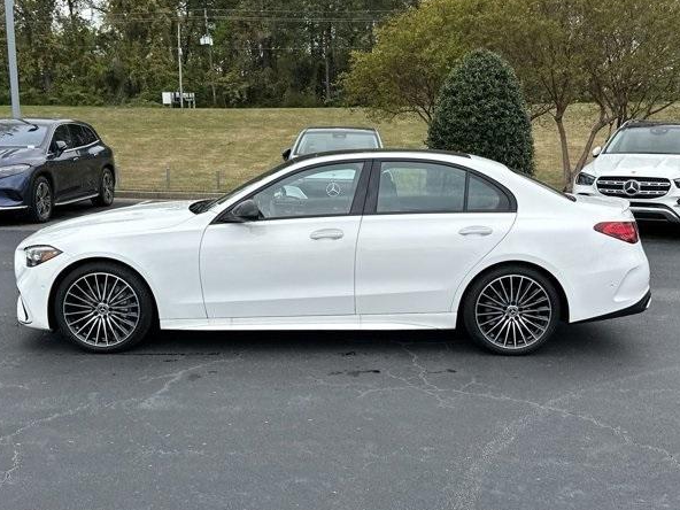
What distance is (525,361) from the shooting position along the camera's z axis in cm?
531

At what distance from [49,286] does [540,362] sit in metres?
3.48

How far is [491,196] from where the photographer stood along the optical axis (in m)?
5.41

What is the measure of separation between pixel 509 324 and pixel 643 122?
8335 mm

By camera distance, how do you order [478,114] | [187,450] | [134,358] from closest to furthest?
1. [187,450]
2. [134,358]
3. [478,114]

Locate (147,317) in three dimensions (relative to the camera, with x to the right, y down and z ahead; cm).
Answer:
(-136, 44, 533)

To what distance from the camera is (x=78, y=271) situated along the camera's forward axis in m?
5.28

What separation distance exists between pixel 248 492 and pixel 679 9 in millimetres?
12698

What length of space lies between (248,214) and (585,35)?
10.2 metres

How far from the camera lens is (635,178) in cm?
1003

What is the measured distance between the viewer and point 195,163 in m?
21.7

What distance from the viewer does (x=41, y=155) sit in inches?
457

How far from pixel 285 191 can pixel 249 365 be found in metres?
1.25

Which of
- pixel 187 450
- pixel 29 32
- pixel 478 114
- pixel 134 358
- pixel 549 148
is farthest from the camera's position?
pixel 29 32

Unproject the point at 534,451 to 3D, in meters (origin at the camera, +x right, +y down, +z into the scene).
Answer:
(0.99, 1.01, 3.87)

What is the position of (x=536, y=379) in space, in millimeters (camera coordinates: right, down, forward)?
(1286, 814, 4945)

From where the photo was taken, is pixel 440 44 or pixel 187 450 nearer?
pixel 187 450

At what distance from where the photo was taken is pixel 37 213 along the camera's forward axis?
11243mm

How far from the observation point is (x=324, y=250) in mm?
5230

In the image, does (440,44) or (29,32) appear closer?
(440,44)

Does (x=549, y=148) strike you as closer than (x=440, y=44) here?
No

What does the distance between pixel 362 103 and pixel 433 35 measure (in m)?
2.66

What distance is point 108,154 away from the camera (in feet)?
46.0
